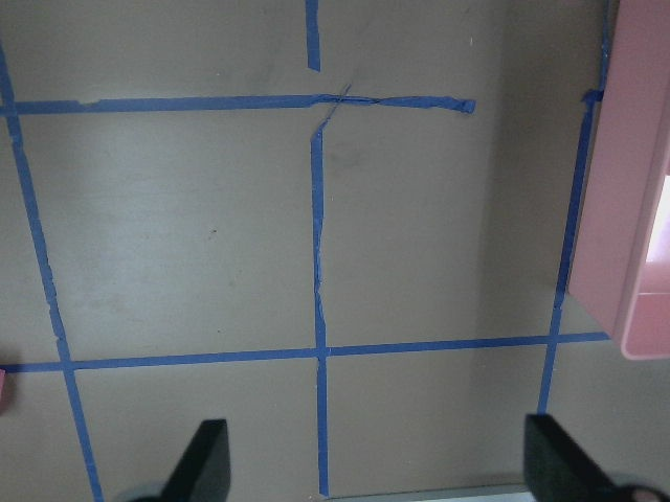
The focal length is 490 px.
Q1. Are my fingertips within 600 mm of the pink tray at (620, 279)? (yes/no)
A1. Yes

